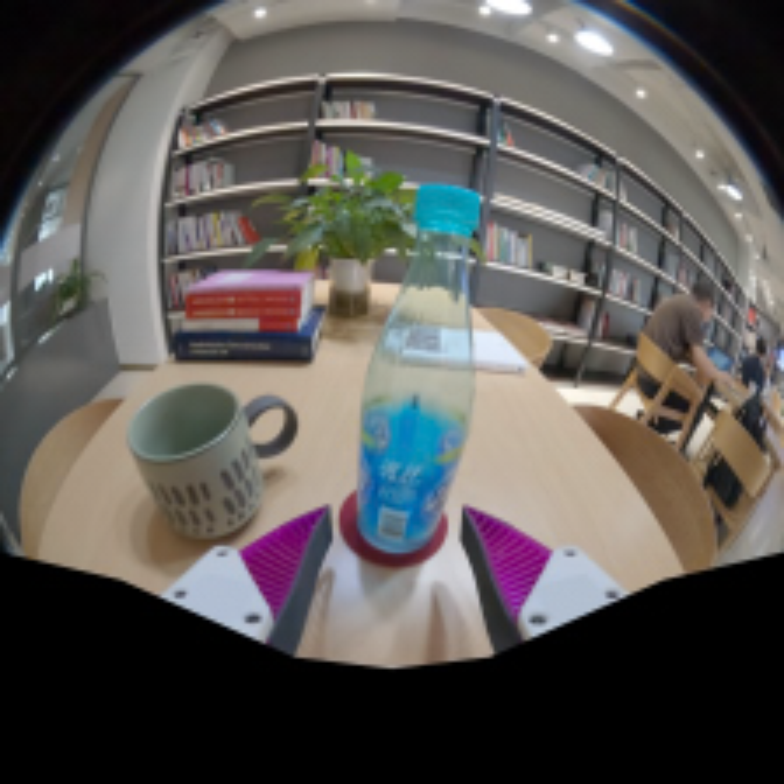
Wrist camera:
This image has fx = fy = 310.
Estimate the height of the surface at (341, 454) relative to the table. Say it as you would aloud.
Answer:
zero centimetres
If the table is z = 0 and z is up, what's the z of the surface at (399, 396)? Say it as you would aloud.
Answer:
fourteen centimetres
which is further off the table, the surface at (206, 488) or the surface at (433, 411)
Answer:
the surface at (433, 411)
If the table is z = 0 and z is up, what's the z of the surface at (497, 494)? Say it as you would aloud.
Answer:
zero centimetres
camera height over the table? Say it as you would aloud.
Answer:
twenty-one centimetres
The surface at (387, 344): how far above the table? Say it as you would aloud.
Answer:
sixteen centimetres
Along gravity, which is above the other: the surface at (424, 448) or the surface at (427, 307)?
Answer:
the surface at (427, 307)
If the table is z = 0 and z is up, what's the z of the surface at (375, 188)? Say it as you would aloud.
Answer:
thirty centimetres
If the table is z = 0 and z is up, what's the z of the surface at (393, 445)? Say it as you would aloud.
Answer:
eleven centimetres
